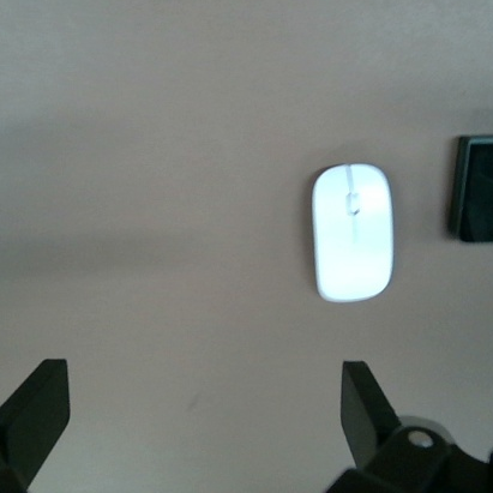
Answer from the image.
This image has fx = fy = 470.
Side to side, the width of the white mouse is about 0.058 m.
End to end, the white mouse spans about 0.108 m.
